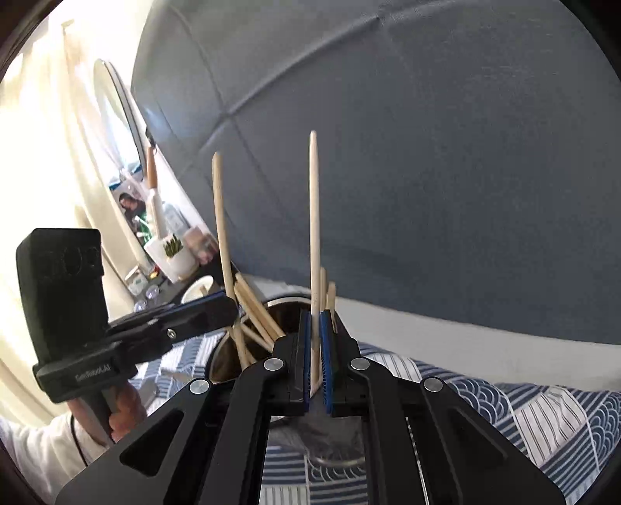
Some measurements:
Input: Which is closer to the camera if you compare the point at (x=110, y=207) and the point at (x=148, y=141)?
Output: the point at (x=148, y=141)
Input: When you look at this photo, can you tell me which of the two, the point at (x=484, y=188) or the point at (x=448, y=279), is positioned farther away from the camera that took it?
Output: the point at (x=448, y=279)
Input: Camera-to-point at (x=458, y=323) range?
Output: 23.8cm
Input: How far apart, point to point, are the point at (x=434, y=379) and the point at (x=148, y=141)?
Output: 75.5cm
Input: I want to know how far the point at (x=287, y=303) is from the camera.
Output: 17.9cm
